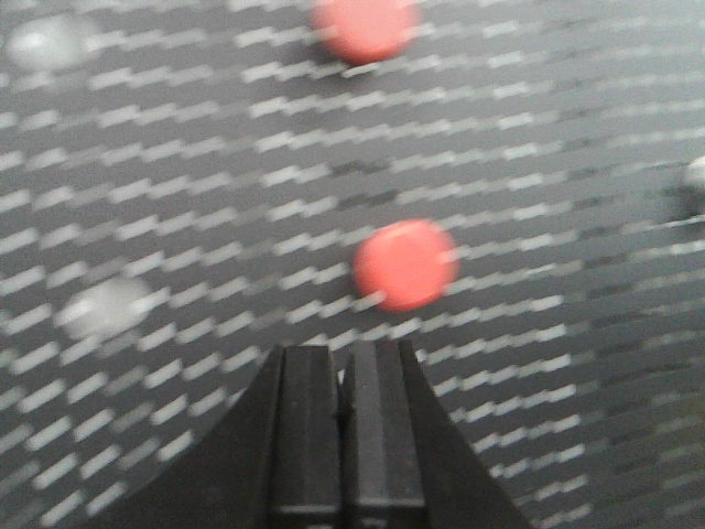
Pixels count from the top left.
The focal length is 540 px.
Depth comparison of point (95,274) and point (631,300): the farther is point (631,300).
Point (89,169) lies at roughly 0.227 metres from the camera.
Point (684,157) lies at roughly 0.295 metres from the camera.
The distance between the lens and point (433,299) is 0.269 metres.
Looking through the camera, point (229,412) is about 0.086 metres away.
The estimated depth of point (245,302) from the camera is 0.242 metres.
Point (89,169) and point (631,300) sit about 0.281 metres from each other.
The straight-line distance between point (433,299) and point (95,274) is 0.155 metres.
